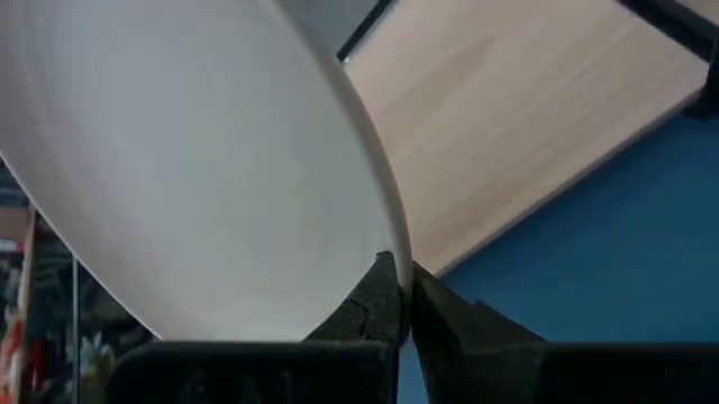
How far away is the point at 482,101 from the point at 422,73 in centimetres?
5.2

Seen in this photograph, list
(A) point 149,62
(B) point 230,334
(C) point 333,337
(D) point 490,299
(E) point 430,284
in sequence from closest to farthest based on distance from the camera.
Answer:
(C) point 333,337 < (E) point 430,284 < (A) point 149,62 < (B) point 230,334 < (D) point 490,299

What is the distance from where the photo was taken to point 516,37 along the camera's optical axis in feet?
0.734

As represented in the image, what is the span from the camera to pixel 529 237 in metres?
0.242

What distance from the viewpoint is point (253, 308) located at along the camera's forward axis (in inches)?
6.85

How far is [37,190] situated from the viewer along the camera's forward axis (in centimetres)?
17.4

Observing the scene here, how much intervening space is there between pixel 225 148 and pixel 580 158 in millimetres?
175

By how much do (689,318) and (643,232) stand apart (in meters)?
0.046

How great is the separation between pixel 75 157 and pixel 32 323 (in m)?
3.171

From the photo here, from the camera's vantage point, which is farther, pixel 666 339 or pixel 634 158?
pixel 634 158

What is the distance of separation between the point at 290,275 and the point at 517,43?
0.630ft

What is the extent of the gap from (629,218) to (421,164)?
0.126 metres

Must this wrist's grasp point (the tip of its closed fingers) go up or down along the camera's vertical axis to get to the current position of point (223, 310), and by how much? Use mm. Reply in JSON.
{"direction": "down", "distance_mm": 34}

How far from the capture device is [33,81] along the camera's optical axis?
152mm

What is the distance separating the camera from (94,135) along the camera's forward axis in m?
0.164

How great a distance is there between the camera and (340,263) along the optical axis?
0.133m

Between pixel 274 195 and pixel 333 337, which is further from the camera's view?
pixel 274 195

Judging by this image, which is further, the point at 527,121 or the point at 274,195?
the point at 527,121

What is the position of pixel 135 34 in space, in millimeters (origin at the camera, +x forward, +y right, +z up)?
(123, -77, 58)

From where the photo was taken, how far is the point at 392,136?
0.906ft

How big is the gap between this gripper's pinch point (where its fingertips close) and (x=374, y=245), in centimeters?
1.0

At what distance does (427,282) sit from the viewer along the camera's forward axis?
0.279 feet

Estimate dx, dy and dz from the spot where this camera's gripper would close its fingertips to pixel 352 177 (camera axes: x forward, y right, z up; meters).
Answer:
(0.000, -0.013, 0.026)

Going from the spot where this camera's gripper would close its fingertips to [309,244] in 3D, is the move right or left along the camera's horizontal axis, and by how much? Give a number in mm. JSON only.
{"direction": "left", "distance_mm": 31}

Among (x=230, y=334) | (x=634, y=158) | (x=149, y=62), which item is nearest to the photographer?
(x=149, y=62)

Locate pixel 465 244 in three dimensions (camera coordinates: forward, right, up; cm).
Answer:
(22.6, 6.4, -2.4)

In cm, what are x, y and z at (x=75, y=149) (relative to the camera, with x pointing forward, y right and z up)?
(17.0, -13.4, 2.6)
